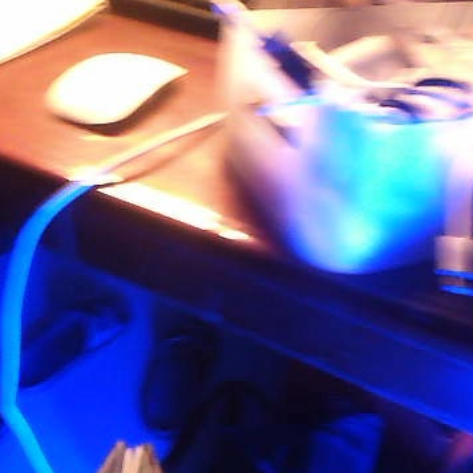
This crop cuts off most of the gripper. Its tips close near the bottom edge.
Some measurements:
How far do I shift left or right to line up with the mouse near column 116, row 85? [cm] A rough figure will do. About 5 centimetres left, I think.
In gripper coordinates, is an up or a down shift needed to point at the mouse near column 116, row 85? Move the gripper down.
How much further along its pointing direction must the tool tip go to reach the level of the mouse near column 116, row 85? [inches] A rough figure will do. About 14 inches along the axis.
